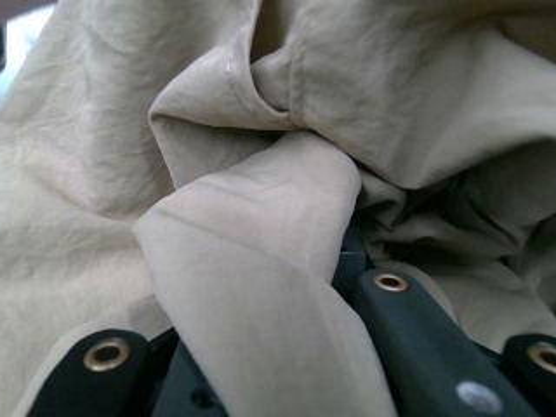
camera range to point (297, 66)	8.7 cm.
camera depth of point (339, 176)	8.8 cm.
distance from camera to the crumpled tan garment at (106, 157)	13.3 cm.
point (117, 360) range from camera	5.9 cm.
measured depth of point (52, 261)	11.9 cm.
